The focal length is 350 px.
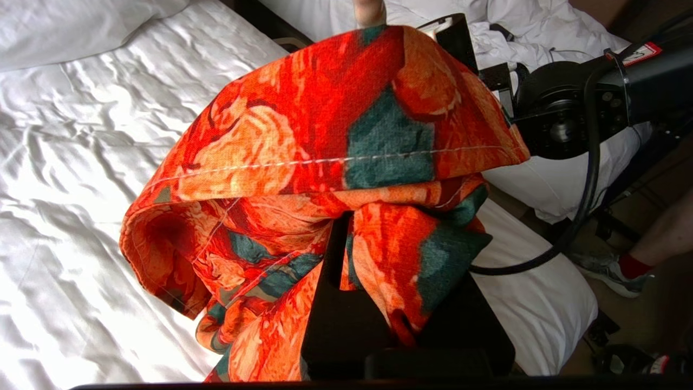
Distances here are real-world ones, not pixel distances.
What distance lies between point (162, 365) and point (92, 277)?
0.153 m

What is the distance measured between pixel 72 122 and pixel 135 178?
176mm

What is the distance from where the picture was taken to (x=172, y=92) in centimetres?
69.2

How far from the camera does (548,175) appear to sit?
3.462 ft

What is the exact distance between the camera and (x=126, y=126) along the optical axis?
60.9cm

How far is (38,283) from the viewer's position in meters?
0.422

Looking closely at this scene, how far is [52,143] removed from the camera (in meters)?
0.546

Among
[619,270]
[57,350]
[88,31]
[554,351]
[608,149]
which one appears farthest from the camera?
[619,270]

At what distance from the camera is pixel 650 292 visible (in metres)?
1.349

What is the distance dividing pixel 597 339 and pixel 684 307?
465mm

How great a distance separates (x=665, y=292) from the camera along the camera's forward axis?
1.362 meters

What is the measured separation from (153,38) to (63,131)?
1.114 feet

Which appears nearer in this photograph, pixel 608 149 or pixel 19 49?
pixel 19 49

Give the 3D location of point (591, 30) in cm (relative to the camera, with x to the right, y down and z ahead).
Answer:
(84.4, -58.2, 118.2)

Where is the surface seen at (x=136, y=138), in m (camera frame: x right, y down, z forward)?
(-0.360, -0.106, 0.597)

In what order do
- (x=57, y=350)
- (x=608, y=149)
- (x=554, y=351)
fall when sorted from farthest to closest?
1. (x=608, y=149)
2. (x=554, y=351)
3. (x=57, y=350)

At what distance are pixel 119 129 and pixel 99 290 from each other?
30.4 cm

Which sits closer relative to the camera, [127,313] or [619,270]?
[127,313]

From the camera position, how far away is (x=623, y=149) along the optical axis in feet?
3.322

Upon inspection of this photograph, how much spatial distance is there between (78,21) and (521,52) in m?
1.188

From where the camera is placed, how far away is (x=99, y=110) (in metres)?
0.621

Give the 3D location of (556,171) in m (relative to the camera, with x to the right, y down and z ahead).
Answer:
(0.632, -0.086, 1.035)
